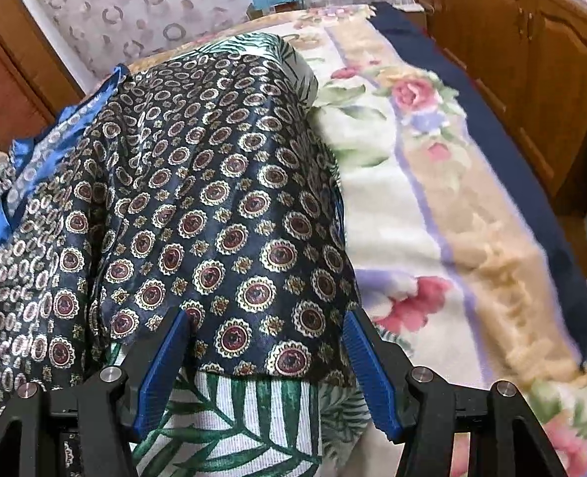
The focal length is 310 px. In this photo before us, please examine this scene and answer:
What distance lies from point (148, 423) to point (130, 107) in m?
0.27

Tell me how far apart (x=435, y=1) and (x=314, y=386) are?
2034 millimetres

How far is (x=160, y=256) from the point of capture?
13.7 centimetres

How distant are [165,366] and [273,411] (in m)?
0.04

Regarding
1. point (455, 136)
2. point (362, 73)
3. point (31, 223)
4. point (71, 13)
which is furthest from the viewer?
point (71, 13)

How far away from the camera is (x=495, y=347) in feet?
0.97

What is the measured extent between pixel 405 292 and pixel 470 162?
254 mm

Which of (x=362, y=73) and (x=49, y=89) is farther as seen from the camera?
(x=49, y=89)

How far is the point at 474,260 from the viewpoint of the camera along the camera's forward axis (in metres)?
0.37

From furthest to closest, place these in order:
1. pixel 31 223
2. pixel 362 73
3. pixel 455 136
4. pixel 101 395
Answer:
pixel 362 73
pixel 455 136
pixel 31 223
pixel 101 395

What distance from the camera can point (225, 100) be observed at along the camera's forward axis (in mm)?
207

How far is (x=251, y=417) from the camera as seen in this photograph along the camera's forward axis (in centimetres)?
9.6

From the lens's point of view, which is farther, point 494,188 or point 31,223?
point 494,188

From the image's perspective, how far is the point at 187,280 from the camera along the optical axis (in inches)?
4.96

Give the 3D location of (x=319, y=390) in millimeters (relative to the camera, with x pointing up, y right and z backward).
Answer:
(-55, 10, -105)

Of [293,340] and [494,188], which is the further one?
[494,188]

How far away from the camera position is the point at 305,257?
0.423 feet

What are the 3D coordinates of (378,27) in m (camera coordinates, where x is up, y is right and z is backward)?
(0.718, 0.306, -0.873)

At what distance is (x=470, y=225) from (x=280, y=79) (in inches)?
12.57

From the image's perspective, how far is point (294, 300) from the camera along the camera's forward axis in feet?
0.38

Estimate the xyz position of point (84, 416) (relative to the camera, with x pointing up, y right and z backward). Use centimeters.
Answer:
(-4.1, -4.6, -5.1)

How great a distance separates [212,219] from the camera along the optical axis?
0.457 feet

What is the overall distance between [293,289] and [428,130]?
50.2cm
